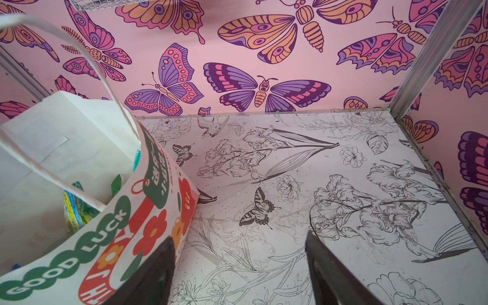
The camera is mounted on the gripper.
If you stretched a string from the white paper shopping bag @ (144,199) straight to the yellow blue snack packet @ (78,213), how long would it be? 12.6 centimetres
